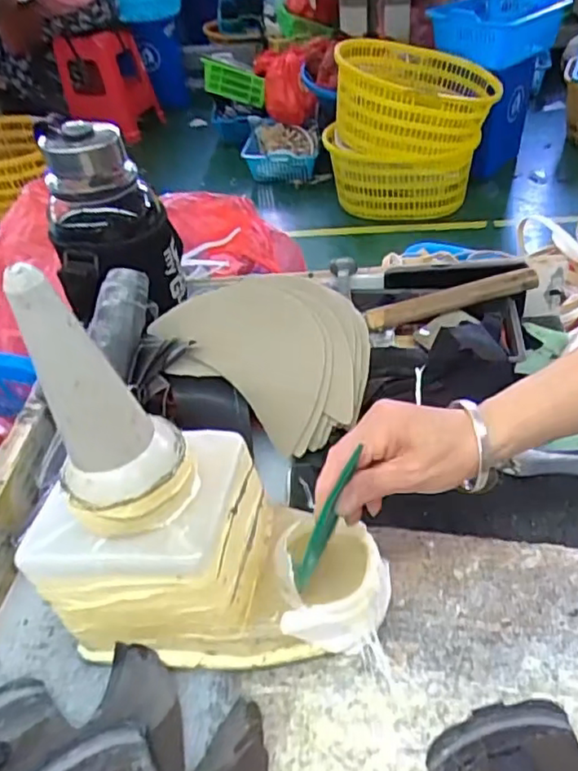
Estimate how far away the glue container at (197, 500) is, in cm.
35.4
